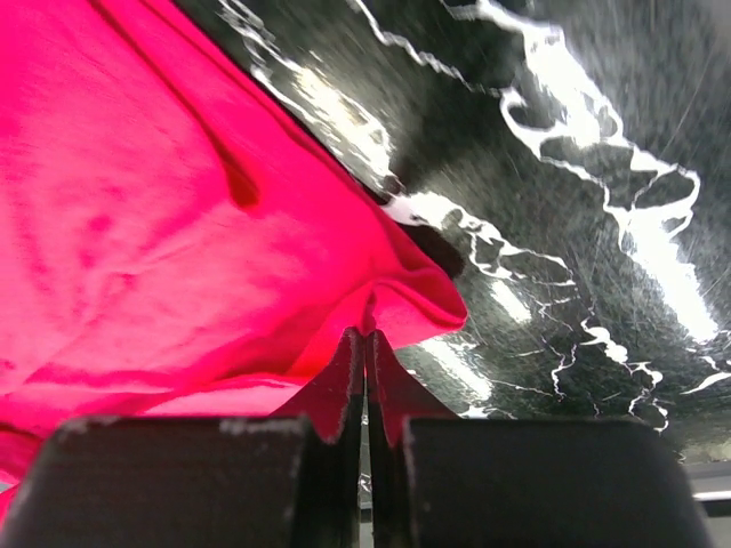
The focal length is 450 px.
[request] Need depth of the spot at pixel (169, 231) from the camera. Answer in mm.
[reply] 179
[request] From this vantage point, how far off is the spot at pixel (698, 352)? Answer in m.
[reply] 0.188
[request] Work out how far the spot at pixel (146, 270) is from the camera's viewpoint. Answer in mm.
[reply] 200
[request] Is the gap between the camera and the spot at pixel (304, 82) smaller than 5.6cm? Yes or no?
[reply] No
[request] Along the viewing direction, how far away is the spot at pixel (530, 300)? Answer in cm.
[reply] 18.3
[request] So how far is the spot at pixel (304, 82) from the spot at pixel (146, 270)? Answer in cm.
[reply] 11.8
